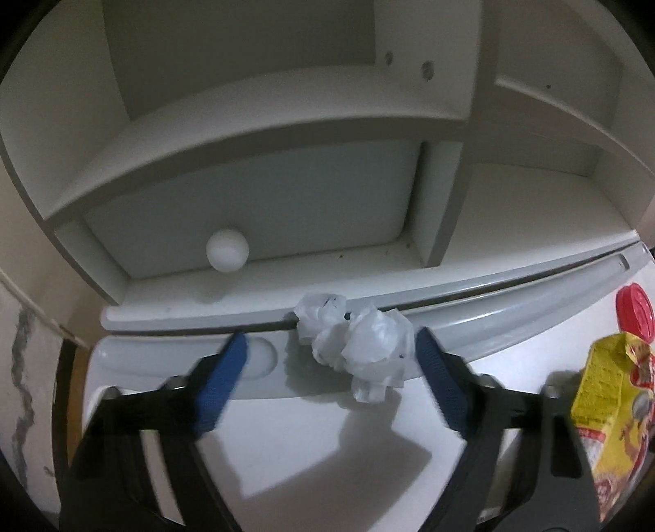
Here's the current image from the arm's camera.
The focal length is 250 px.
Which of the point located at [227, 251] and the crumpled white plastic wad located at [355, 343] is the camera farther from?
Between the point located at [227, 251] and the crumpled white plastic wad located at [355, 343], the more distant from the lens is the point located at [227, 251].
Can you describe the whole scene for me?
A black gripper with blue-tipped fingers reaches in from the bottom of a wide-angle view, with a wad of crumpled white plastic between its fingertips. Behind it is a white unit with open compartments, and a small white ball sits in the lower one. On the right, a yellow and red packet and a red round object rest on the white surface, while a patch of marble-patterned surface shows at the left edge.
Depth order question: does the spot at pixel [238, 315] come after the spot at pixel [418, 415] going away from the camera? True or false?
True
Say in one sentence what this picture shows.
A two-fingered gripper is positioned around a crumpled piece of white plastic at the front of a white shelving unit, with a white ball on a shelf and a yellow packet off to the right.
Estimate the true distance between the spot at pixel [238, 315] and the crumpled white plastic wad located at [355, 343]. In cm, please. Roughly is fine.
The 3D distance between the spot at pixel [238, 315] and the crumpled white plastic wad located at [355, 343] comes to 9 centimeters.
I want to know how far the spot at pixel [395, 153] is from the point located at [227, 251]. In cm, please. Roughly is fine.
The point located at [227, 251] lies at a distance from the spot at pixel [395, 153] of about 11 centimeters.
